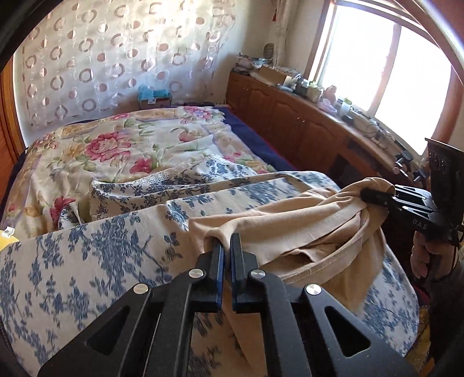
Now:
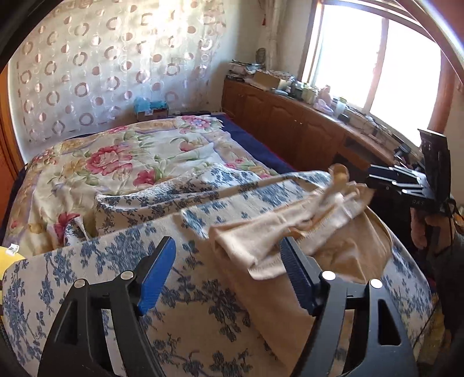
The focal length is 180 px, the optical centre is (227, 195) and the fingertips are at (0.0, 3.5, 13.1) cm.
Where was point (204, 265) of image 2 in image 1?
[183, 258]
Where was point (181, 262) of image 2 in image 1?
[161, 253]
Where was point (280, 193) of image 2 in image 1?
[270, 191]
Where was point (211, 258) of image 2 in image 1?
[190, 252]
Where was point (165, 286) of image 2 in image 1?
[143, 275]
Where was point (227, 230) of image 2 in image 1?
[207, 224]
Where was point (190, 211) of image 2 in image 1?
[175, 203]
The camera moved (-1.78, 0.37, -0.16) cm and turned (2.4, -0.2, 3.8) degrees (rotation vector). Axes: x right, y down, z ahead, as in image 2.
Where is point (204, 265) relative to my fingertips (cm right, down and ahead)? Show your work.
Same point in image 1: (183, 258)
Lens distortion: too large to triangulate
Estimated depth: about 17.9 cm
Right of the camera: about -2.4 cm
Down from the camera: about 7.4 cm
From the fingertips = (right, down, depth) - fingertips = (-2.4, 7.4, 17.9) - (0.0, 3.5, 13.1) = (-2.4, 3.9, 4.8) cm
Would closing now pinch that exact spot? no
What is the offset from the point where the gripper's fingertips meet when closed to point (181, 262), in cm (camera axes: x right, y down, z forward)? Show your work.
Same point in image 1: (161, 253)
Lens distortion: too large to triangulate
Estimated depth: about 17.6 cm
Right of the camera: about -4.8 cm
Down from the camera: about 7.1 cm
From the fingertips = (right, down, depth) - fingertips = (-4.8, 7.1, 17.6) - (0.0, 3.5, 13.1) = (-4.8, 3.6, 4.5) cm
Would closing now pinch that exact spot? no
